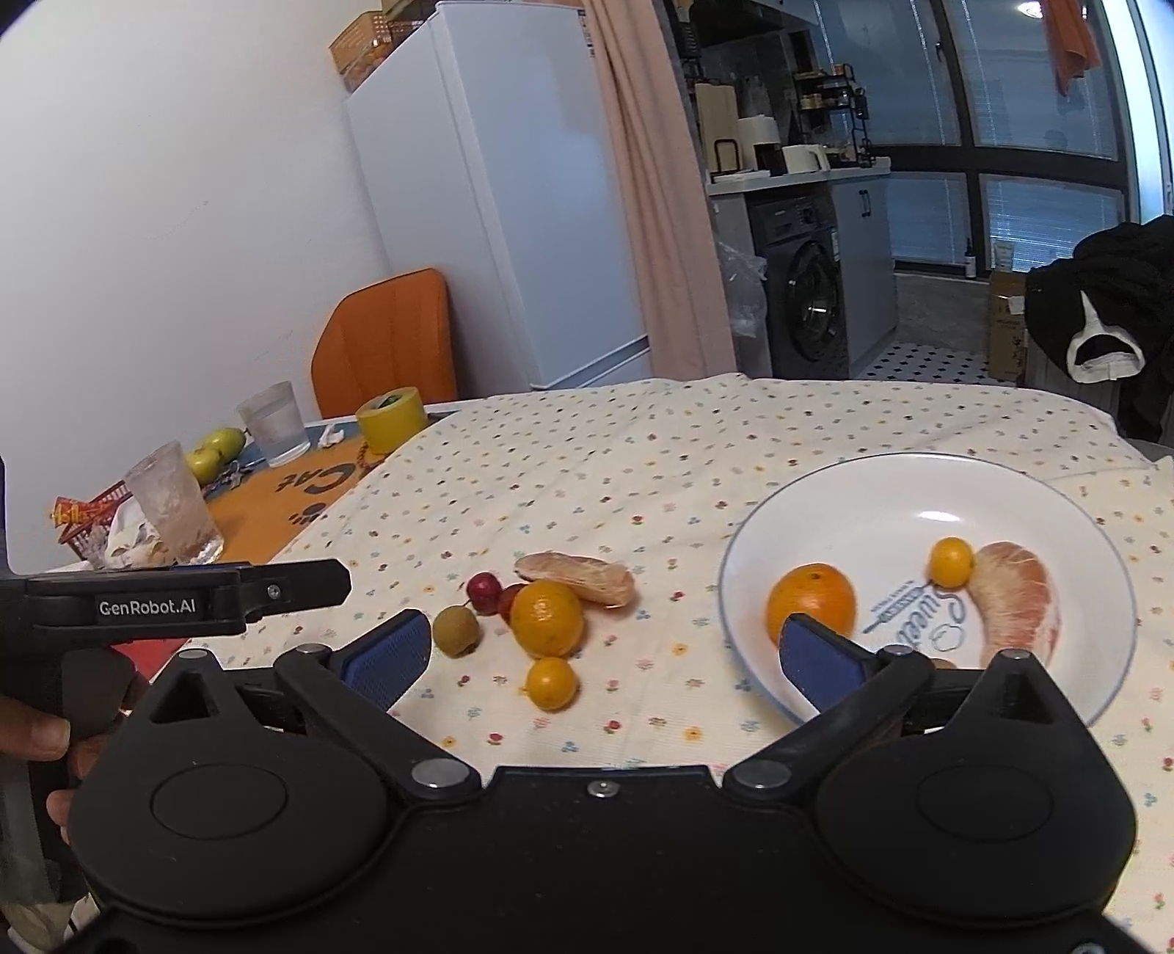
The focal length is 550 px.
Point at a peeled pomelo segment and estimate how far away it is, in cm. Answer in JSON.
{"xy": [1012, 591], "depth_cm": 20.2}
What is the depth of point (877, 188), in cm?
200.9
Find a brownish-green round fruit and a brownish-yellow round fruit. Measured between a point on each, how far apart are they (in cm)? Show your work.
Brownish-green round fruit: at (454, 627), depth ≈ 28.6 cm
Brownish-yellow round fruit: at (544, 614), depth ≈ 26.4 cm
Offset in the image plane ≈ 5.4 cm
Depth offset = 28.6 - 26.4 = 2.2 cm
Straight-line distance = √(offset in the image plane² + depth offset²) = √(5.4² + 2.2²) = 5.8 cm
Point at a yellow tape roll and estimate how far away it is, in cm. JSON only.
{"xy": [393, 419], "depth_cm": 58.1}
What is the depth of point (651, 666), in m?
0.258
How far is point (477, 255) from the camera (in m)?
1.030
